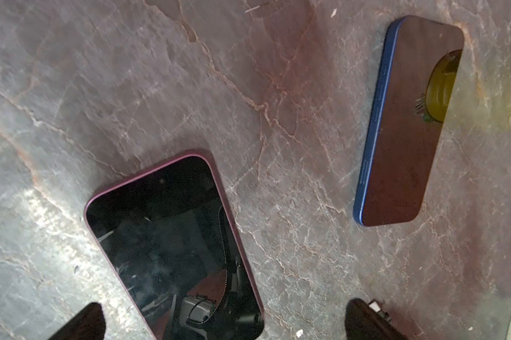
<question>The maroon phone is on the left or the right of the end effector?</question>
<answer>left</answer>
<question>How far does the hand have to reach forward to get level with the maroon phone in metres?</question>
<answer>roughly 0.050 metres</answer>
